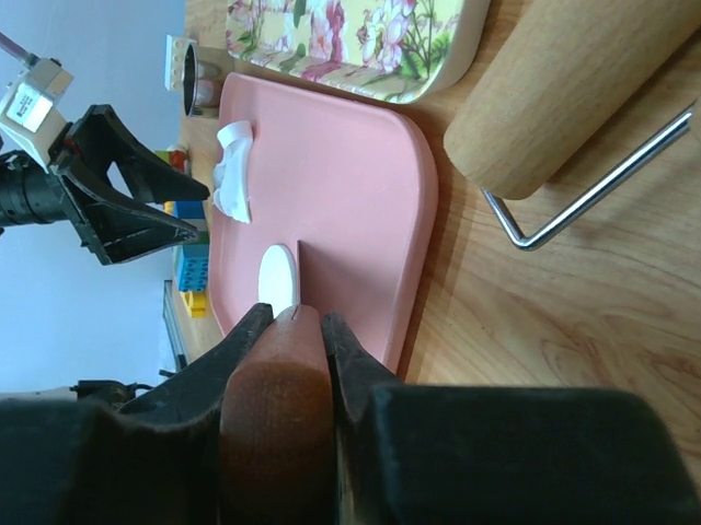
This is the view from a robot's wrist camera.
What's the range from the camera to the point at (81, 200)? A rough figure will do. 14 inches
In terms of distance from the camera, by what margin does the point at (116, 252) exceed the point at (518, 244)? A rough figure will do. 10 inches
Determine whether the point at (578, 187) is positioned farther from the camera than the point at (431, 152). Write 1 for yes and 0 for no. 0
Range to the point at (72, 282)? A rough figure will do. 31 inches
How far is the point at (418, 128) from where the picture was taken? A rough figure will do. 7 inches
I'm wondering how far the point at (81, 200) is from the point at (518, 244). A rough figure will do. 14 inches
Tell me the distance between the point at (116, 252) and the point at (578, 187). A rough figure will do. 15 inches
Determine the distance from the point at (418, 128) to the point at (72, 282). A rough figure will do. 32 inches
